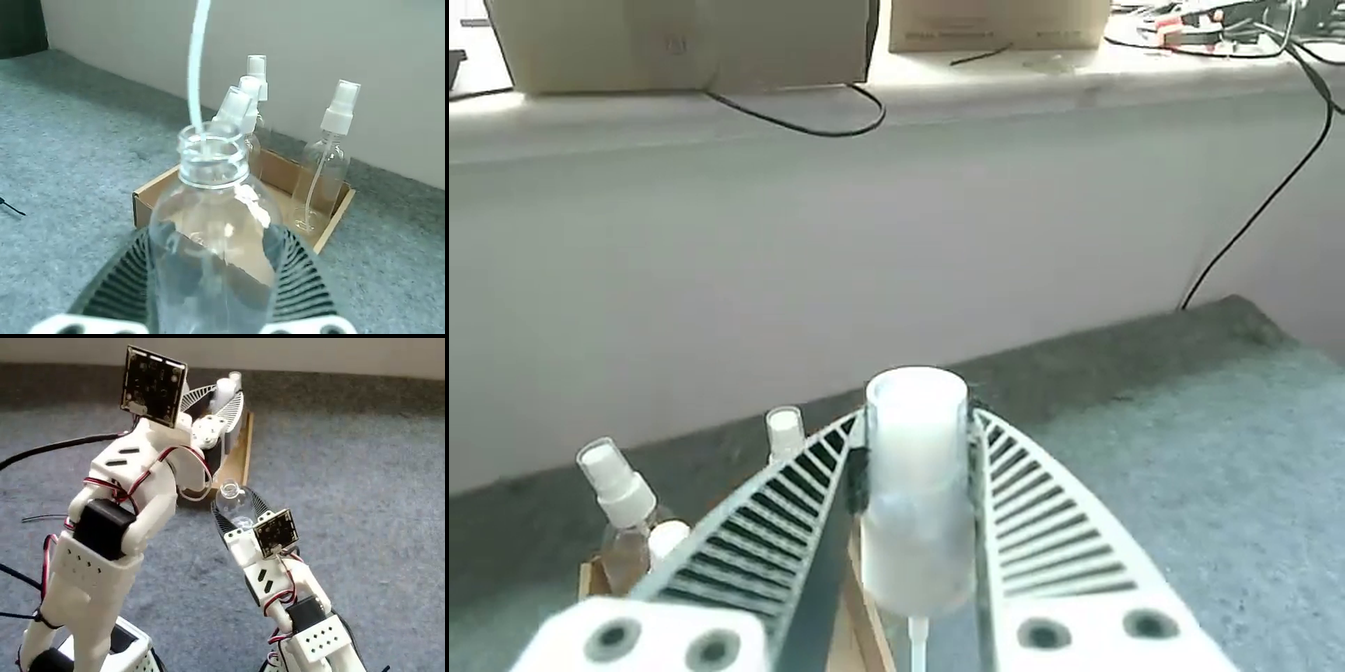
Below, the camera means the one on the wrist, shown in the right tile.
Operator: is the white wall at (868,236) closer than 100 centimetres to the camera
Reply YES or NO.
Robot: YES
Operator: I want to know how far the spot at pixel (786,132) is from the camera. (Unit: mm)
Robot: The spot at pixel (786,132) sits about 407 millimetres away.
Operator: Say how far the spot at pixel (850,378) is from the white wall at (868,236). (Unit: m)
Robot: That's roughly 0.13 metres.
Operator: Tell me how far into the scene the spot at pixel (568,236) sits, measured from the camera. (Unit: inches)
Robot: Approximately 15 inches.
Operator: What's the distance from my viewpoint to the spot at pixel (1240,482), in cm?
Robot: It's roughly 50 centimetres from the lens.
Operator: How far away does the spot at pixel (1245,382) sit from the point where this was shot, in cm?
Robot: 60 centimetres.
